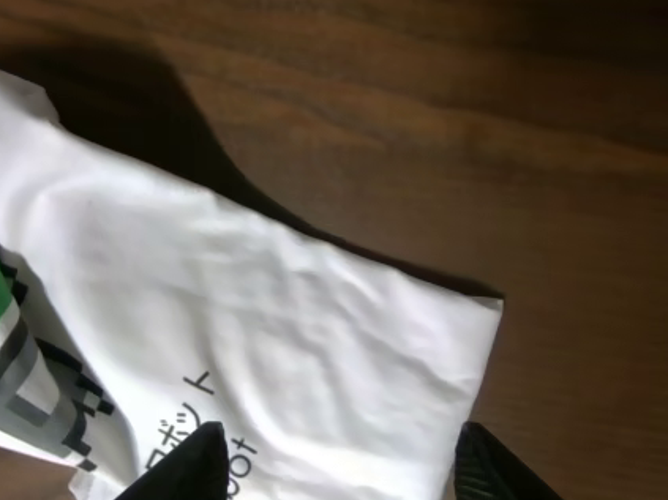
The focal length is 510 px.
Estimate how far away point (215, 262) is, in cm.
23.9
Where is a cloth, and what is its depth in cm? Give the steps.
Location: (87, 309)
Opposite edges: (50, 459), (181, 179)
Size in the image = √((181 − 50)² + (459 − 179)²) = 309 px
True size ≈ 13.1 cm
Distance from the camera = focal length × true size ÷ size in the image = 510 × 13.1 ÷ 309 = 21.6 cm
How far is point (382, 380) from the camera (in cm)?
23.8
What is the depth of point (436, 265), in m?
0.23
